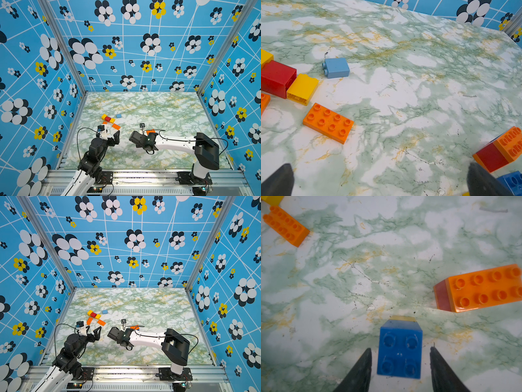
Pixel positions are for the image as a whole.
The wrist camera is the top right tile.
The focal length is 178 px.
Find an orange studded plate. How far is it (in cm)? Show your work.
Location: (328, 123)
Edge pixels: (308, 112), (349, 133)
Apparent size = √((349 - 308)² + (133 - 112)²) = 46 px
Actual size ≈ 6.4 cm
Distance from the camera = focal length × actual size / apparent size = 178 × 6.4 / 46 = 24.8 cm
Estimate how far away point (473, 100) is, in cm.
40.9
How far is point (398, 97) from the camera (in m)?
0.34
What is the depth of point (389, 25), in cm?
51.3
